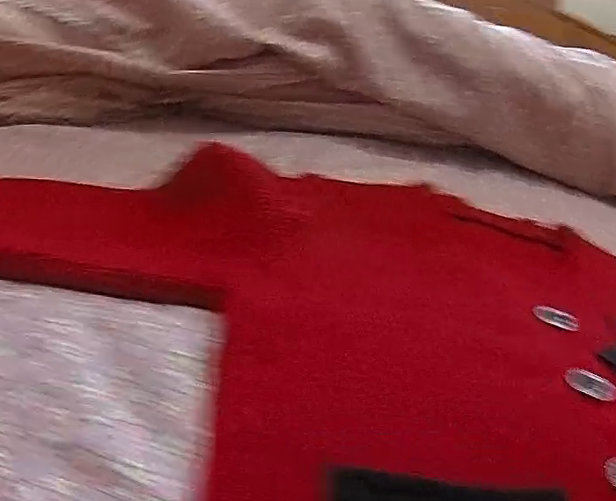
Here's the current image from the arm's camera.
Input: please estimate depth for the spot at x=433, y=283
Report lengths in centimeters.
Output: 34.0 cm
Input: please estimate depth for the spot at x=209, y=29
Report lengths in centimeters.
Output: 48.2 cm
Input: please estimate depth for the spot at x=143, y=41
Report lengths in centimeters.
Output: 49.5 cm
